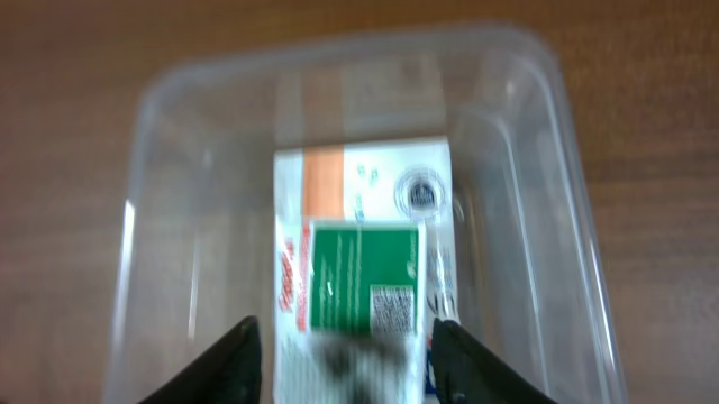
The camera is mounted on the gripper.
Based on this photo, what's the distance between point (353, 131) and point (489, 124)? Use cm. A rough figure will do. Leave out the unit.
8
Please tell me the depth of point (646, 168) as seen from the camera. Use cm. A rough figure will do. Leave out the unit.
19
what is distance of point (666, 145) to the camera
Use cm. A rough figure will do. Leave out the unit.
19
Camera-wise, point (348, 99) or point (620, 322), which is closer?
point (620, 322)
